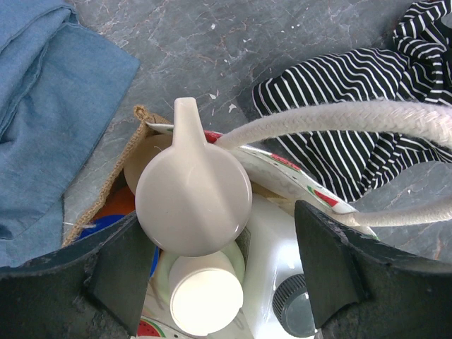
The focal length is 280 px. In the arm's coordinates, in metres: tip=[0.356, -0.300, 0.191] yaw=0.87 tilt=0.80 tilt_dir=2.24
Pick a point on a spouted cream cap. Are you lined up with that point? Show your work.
Spouted cream cap: pixel (192, 198)
Going straight down, the gripper lands at: (226, 204)
Error right in the image ≈ -0.020 m
Error up in the image ≈ 0.012 m
Image right, in the arm's axes = (cos(yaw), sin(yaw)) = (cos(0.87), sin(0.87)) = (0.645, 0.764)
Image up, in the arm's axes = (-sin(yaw), cos(yaw)) = (-0.764, 0.645)
Move = error right · image right + error up · image up = -0.020 · (0.645, 0.764) + 0.012 · (-0.764, 0.645) = (-0.022, -0.008) m
Target = tip + move = (0.356, -0.300) + (-0.022, -0.008) = (0.334, -0.308) m
Distance to move = √((-0.022)² + (-0.008)²) = 0.023 m
Lined up (within 0.02 m)? 0.023 ≥ 0.02, so no
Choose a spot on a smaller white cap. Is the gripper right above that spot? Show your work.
Smaller white cap: pixel (205, 292)
Going straight down, the gripper lands at: (226, 204)
Error right in the image ≈ -0.009 m
Error up in the image ≈ -0.060 m
Image right, in the arm's axes = (cos(yaw), sin(yaw)) = (cos(0.87), sin(0.87)) = (0.645, 0.764)
Image up, in the arm's axes = (-sin(yaw), cos(yaw)) = (-0.764, 0.645)
Move = error right · image right + error up · image up = -0.009 · (0.645, 0.764) + (-0.060) · (-0.764, 0.645) = (0.040, -0.046) m
Target = tip + move = (0.356, -0.300) + (0.040, -0.046) = (0.396, -0.346) m
Distance to move = √(0.040² + (-0.046)²) = 0.061 m
Lined up (within 0.02 m)? 0.061 ≥ 0.02, so no
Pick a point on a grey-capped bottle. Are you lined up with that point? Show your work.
Grey-capped bottle: pixel (296, 311)
Going straight down, the gripper lands at: (226, 204)
Error right in the image ≈ 0.041 m
Error up in the image ≈ -0.065 m
Image right, in the arm's axes = (cos(yaw), sin(yaw)) = (cos(0.87), sin(0.87)) = (0.645, 0.764)
Image up, in the arm's axes = (-sin(yaw), cos(yaw)) = (-0.764, 0.645)
Move = error right · image right + error up · image up = 0.041 · (0.645, 0.764) + (-0.065) · (-0.764, 0.645) = (0.076, -0.011) m
Target = tip + move = (0.356, -0.300) + (0.076, -0.011) = (0.432, -0.311) m
Distance to move = √(0.076² + (-0.011)²) = 0.077 m
Lined up (within 0.02 m)? 0.077 ≥ 0.02, so no
